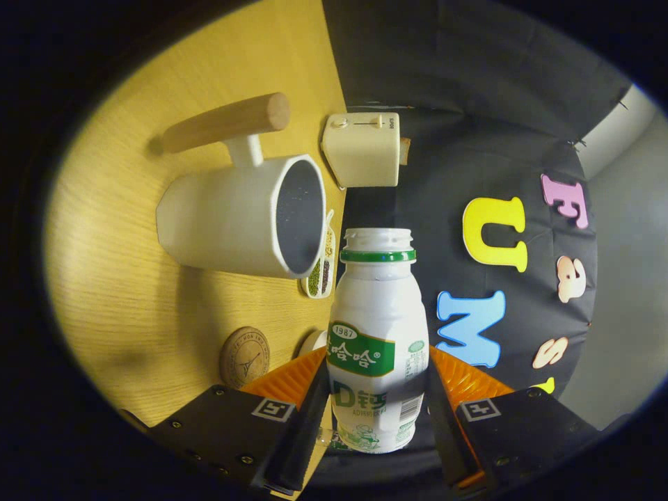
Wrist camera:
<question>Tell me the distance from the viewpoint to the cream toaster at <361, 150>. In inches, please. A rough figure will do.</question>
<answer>16 inches</answer>
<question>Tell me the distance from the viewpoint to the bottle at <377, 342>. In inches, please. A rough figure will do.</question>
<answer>4 inches</answer>
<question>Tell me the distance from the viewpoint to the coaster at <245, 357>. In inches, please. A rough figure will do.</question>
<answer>7 inches</answer>
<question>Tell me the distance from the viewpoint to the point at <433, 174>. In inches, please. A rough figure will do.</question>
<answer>28 inches</answer>
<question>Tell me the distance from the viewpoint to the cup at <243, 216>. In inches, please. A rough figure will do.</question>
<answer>3 inches</answer>
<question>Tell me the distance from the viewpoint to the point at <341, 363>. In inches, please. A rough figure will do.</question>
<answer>4 inches</answer>
